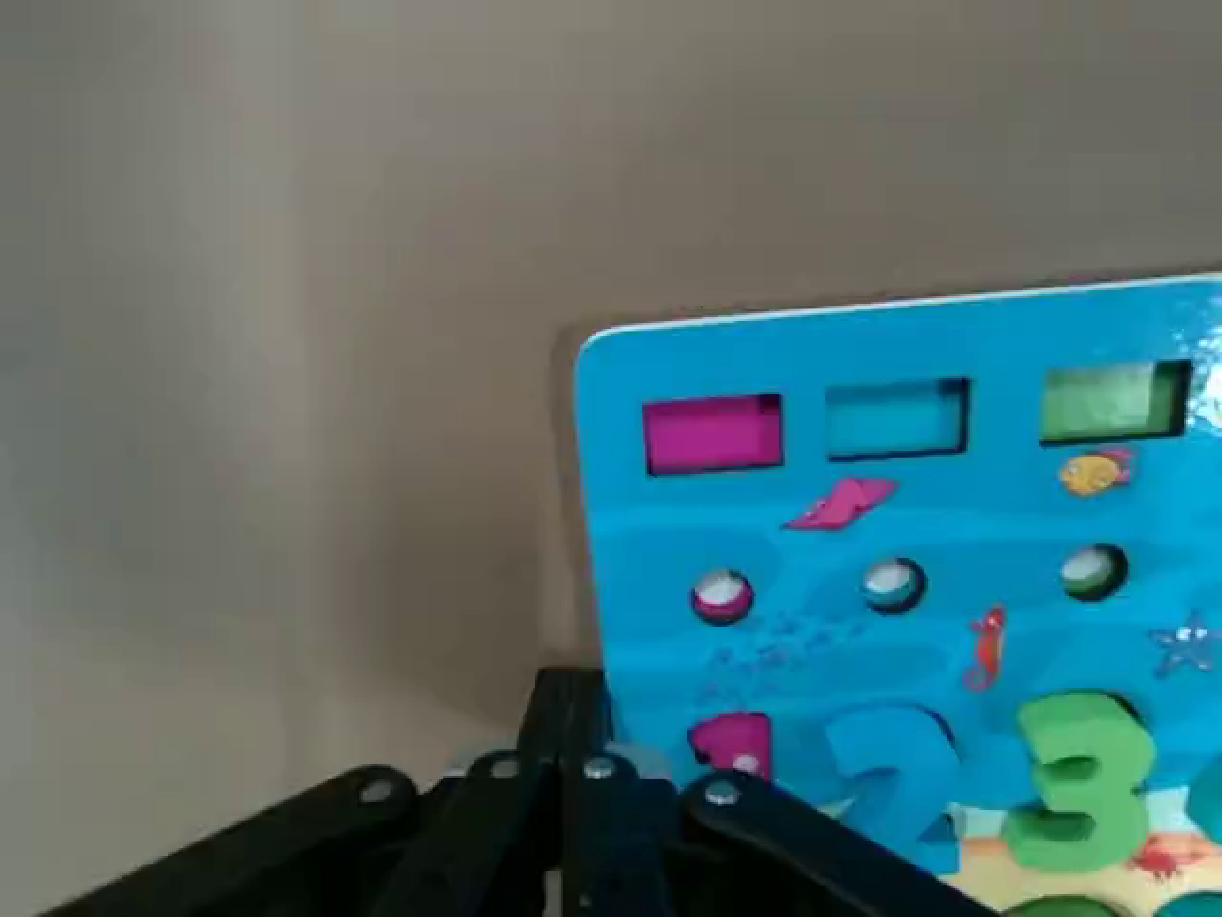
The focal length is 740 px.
More than 28 mm wide: is that true of the pink block located at (x=711, y=434)? Write 1 for yes and 0 for no. 0
Report the depth value at the toy board located at (x=905, y=539). 133 mm
What is the length of the pink block located at (x=711, y=434) at its widest or tallest, whichever is longer? 23 mm
how far away is the pink block located at (x=711, y=434) from the toy board located at (x=905, y=539) 41 mm
Say the depth of the pink block located at (x=711, y=434). 129 mm
